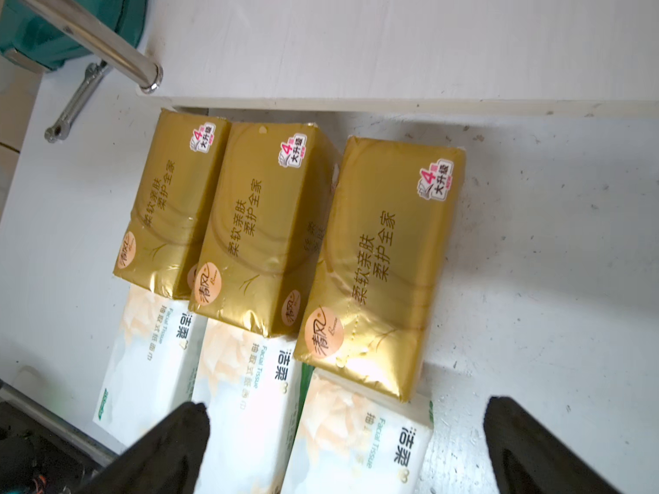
distance from the white green-printed tissue pack at pixel column 357, row 454 to the teal tool case at pixel column 32, row 42 is roughly 64.2 cm
The white green-printed tissue pack at pixel column 357, row 454 sits 19.6 cm from the camera.
Of the end gold box at pixel column 158, row 254 and the teal tool case, the camera is farther from the teal tool case.
In this image, the depth of the wrench is roughly 41.3 cm.
Measured end to end, the end gold box at pixel column 158, row 254 is approximately 14.6 cm.
